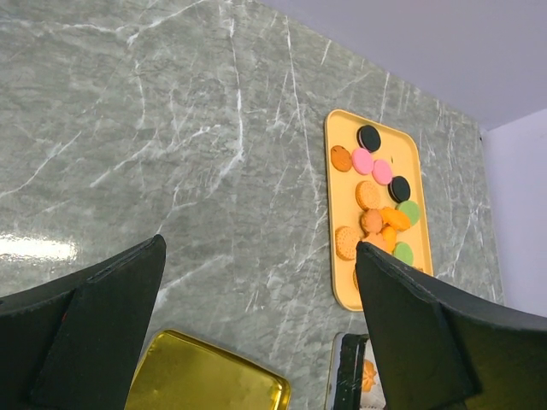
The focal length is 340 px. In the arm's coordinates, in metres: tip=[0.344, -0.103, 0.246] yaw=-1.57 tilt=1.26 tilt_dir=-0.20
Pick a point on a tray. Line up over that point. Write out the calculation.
Tray: at (338, 283)
Spot straight below the gripper: (142, 283)
Gap right in the image ≈ 0.259 m
Gap up in the image ≈ 0.016 m
Image right, in the arm's axes = (cos(yaw), sin(yaw)) = (cos(-1.57), sin(-1.57)) = (0.001, -1.000)
Image up, in the arm's axes = (-sin(yaw), cos(yaw)) = (1.000, 0.001)
Move = gap right × image right + gap up × image up = 0.259 × (0.001, -1.000) + 0.016 × (1.000, 0.001) = (0.016, -0.259) m
New position = tip + move = (0.344, -0.103) + (0.016, -0.259) = (0.360, -0.362) m
Distance to move = √(0.016² + (-0.259)²) = 0.259 m
Lined up before the move (within 0.02 m)? 0.259 ≥ 0.02, so no
